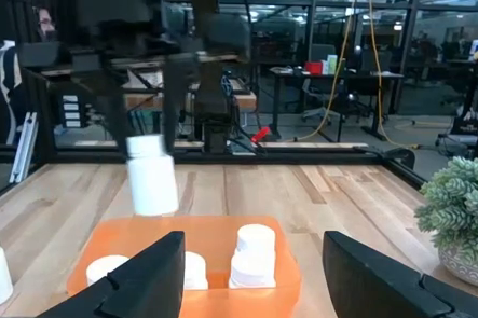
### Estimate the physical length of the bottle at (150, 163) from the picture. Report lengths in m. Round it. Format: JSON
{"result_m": 0.07}

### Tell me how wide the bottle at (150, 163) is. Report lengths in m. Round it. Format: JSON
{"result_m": 0.04}

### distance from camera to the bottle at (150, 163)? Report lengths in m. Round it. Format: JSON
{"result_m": 0.30}

